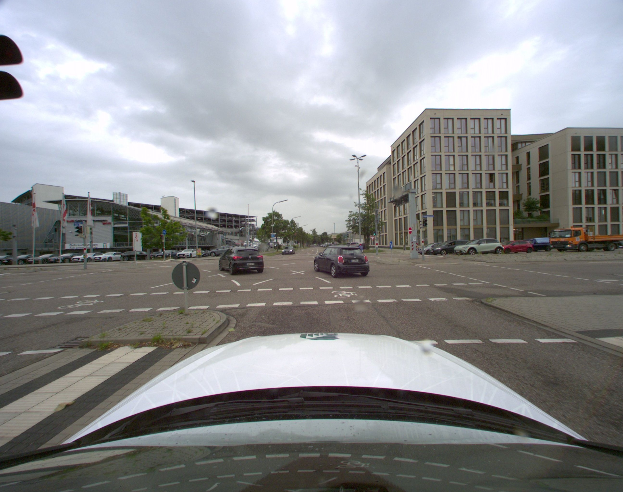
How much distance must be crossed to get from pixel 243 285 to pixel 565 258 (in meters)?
21.2

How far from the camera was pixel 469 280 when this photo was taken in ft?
29.7

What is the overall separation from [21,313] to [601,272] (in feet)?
66.5

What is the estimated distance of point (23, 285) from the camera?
1067 centimetres

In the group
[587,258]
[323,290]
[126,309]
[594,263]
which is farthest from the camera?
[587,258]

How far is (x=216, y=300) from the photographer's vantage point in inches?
260

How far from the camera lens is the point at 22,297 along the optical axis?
25.5 feet

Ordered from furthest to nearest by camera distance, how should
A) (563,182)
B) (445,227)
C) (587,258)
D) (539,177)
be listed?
1. (539,177)
2. (563,182)
3. (445,227)
4. (587,258)

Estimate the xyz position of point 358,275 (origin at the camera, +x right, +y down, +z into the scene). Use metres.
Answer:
(1.98, 1.41, 10.91)

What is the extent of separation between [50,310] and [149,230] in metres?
26.6

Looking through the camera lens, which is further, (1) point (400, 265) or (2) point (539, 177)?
(2) point (539, 177)

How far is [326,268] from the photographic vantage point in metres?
11.4

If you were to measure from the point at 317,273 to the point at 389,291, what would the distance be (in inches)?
193

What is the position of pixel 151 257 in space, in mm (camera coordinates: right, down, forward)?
(-23592, 1877, 33355)

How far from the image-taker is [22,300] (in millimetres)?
7225

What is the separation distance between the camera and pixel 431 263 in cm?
1527

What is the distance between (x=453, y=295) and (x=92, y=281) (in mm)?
15047

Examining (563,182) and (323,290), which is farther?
(563,182)

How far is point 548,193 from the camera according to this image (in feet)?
164

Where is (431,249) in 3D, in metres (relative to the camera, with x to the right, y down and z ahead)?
(12.69, 0.57, 25.70)

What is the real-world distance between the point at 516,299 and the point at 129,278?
1554 centimetres

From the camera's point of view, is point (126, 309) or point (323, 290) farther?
point (323, 290)

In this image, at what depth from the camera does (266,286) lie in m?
8.49
